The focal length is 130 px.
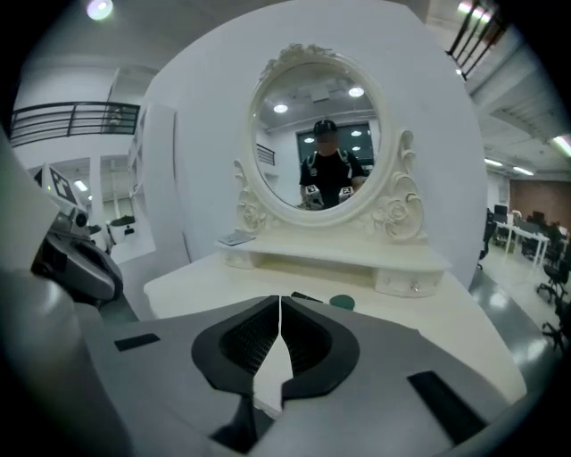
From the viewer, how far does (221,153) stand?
603 millimetres

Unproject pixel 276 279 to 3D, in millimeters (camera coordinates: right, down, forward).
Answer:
(-22, 153, 397)

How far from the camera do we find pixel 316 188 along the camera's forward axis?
439 mm

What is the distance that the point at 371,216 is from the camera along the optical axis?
0.351 meters

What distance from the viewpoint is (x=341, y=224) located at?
0.396 m

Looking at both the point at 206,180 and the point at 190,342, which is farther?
the point at 206,180

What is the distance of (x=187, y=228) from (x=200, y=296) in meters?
0.791

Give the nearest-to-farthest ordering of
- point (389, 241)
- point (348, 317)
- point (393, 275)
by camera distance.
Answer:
point (348, 317) → point (393, 275) → point (389, 241)

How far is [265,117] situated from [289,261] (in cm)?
58.3

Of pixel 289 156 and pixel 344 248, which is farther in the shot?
pixel 289 156

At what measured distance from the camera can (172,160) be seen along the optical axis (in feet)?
2.626

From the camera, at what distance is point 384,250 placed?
31.2 cm

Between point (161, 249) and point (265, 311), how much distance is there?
1.147 meters

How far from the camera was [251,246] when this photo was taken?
43.9 cm

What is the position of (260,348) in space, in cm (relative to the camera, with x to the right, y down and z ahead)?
(-1.5, 8.0, 7.3)

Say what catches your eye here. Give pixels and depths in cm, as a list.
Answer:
- green compact (341, 303): 26.3 cm

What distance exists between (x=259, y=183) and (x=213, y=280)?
38.2 centimetres

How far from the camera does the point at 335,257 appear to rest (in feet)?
1.029
